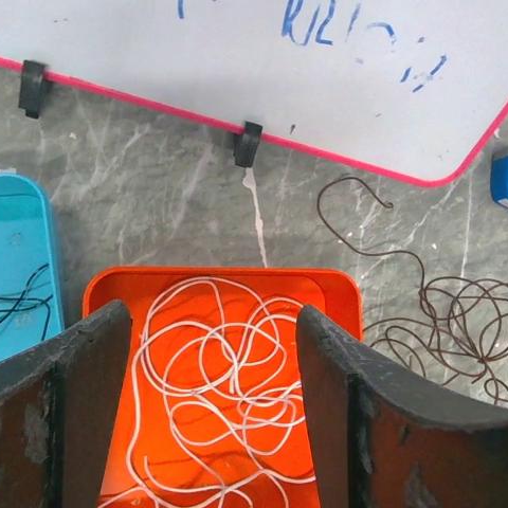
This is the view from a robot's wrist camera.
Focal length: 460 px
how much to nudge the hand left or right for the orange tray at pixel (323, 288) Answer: To be in line with the orange tray at pixel (323, 288), the fingertips should slide 7.8 cm right.
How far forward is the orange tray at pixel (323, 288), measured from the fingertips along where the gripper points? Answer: In the gripper's forward direction, the gap from the tips to the orange tray at pixel (323, 288) measures 12.8 cm.
